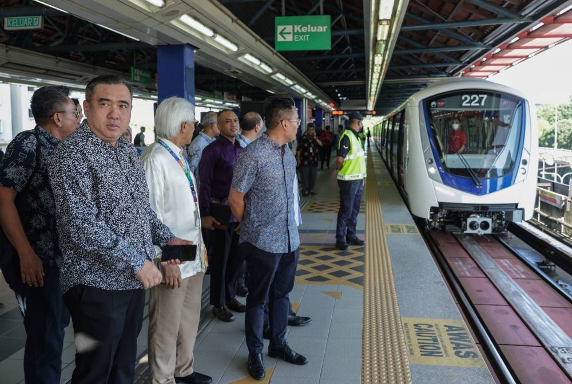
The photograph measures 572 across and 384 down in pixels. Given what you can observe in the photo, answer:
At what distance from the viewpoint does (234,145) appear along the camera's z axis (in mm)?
4195

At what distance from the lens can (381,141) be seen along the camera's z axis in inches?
1035

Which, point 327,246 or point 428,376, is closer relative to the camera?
point 428,376

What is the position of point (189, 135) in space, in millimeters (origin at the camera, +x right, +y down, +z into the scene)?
(-587, -341, 2904)

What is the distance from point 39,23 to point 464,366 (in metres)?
8.12

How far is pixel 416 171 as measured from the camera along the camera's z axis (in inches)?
317

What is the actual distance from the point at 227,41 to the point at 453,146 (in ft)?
13.4

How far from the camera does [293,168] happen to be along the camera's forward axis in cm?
333

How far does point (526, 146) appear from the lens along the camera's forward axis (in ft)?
25.1

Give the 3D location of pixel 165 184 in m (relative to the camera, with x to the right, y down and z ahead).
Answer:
(-0.68, -0.04, 2.71)

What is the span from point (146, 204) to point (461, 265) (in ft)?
19.8

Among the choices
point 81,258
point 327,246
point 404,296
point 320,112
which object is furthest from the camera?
point 320,112

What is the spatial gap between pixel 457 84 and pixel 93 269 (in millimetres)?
7440

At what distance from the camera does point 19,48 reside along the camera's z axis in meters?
9.45

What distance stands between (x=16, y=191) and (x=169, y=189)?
0.78 m

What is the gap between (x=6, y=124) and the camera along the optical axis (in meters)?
21.1

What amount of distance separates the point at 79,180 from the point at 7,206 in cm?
82

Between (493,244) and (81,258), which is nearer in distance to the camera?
(81,258)

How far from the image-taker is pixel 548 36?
1123 centimetres

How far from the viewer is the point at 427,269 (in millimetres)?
5523

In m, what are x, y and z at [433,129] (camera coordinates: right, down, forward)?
(2.51, -1.05, 8.14)

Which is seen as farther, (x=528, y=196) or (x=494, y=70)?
(x=494, y=70)

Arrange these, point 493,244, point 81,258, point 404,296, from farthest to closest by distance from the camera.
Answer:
point 493,244, point 404,296, point 81,258
